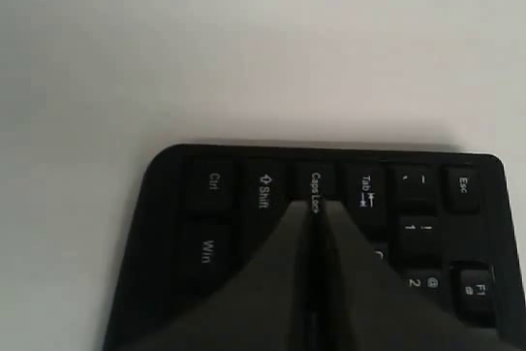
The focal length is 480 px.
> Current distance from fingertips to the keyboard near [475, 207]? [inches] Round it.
3 in
